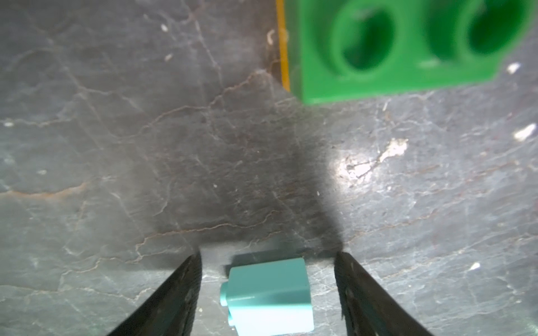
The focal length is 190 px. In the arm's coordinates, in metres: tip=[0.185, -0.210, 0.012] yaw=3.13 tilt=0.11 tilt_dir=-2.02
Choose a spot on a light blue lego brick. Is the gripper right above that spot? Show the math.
Light blue lego brick: at (269, 293)
Spot straight below the gripper: (268, 267)
Gap right in the image ≈ 0.000 m
Gap up in the image ≈ -0.001 m
Image right, in the arm's axes = (cos(yaw), sin(yaw)) = (cos(3.13), sin(3.13)) = (-1.000, 0.012)
Image up, in the arm's axes = (-sin(yaw), cos(yaw)) = (-0.012, -1.000)
Move = gap right × image right + gap up × image up = 0.000 × (-1.000, 0.012) + (-0.001) × (-0.012, -1.000) = (0.000, 0.001) m
Target = tip + move = (0.185, -0.210) + (0.000, 0.001) = (0.185, -0.209) m
Length of the move = √(0.000² + 0.001²) = 0.001 m
Lined up (within 0.02 m)? 0.001 < 0.02, so yes
